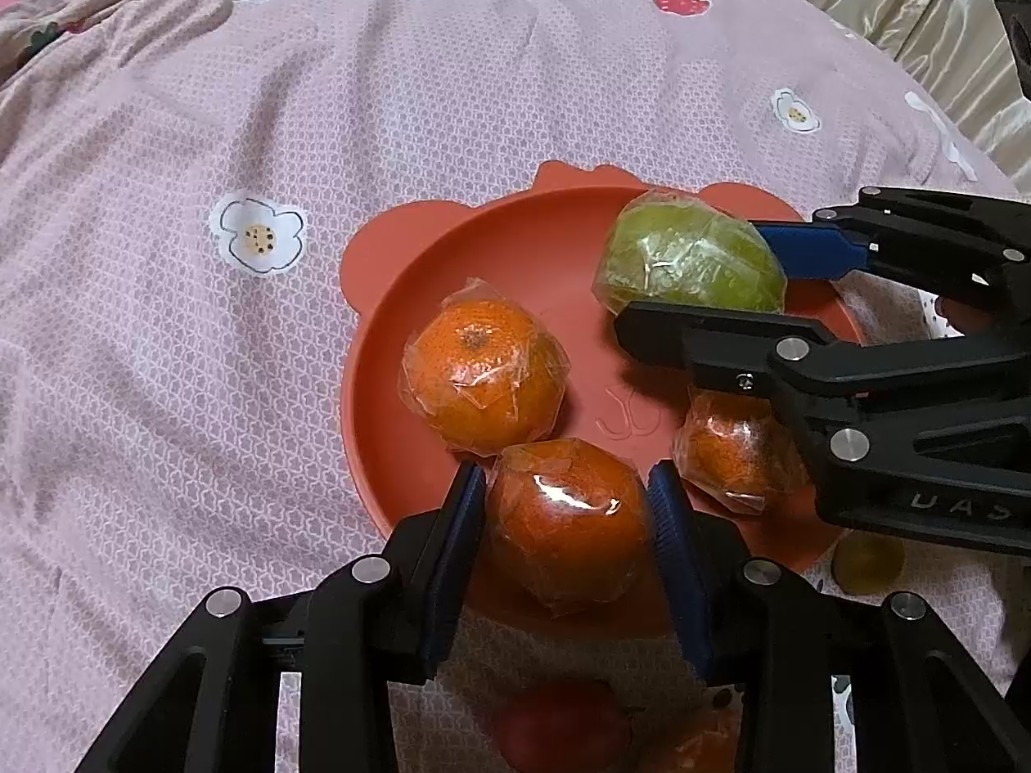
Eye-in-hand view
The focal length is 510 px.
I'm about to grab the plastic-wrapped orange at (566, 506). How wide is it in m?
0.035 m
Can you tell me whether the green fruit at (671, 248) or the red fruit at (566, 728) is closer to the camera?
The red fruit
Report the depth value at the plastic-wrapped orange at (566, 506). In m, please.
0.100 m
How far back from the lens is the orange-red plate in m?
0.157 m
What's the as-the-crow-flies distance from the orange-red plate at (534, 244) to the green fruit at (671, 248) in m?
0.049 m
